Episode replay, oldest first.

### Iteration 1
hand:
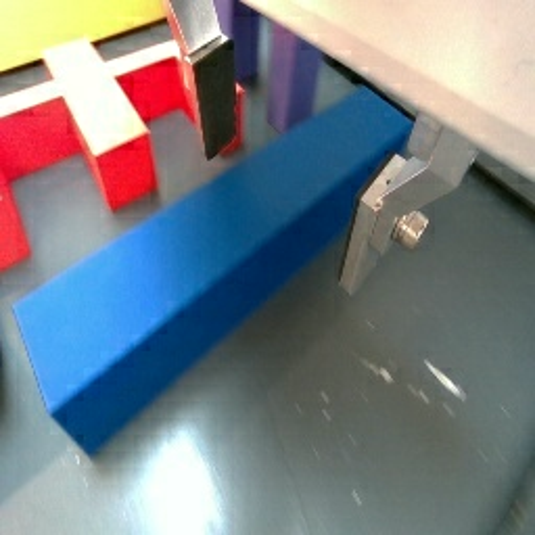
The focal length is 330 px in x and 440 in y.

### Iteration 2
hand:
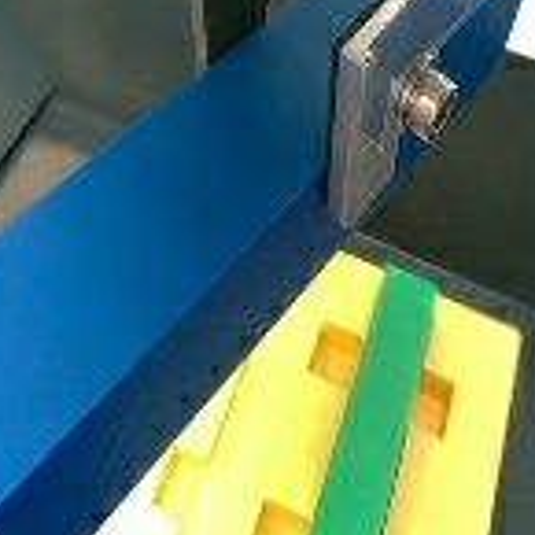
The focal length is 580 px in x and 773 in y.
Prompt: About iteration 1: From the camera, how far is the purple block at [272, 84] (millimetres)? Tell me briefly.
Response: 222mm from the camera.

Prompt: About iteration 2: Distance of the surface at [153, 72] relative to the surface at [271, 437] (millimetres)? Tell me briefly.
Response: About 279mm, straight-line.

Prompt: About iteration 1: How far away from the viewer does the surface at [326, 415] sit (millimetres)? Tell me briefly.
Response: Roughly 139mm from the viewpoint.

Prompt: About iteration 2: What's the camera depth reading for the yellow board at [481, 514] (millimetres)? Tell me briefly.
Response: Somewhere near 351mm.

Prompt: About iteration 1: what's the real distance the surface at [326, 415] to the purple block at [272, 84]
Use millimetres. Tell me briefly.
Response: 165mm

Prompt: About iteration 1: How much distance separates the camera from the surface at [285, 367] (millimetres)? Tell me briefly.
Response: Depth: 149mm.

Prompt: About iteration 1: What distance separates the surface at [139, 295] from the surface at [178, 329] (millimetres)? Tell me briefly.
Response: About 17mm.

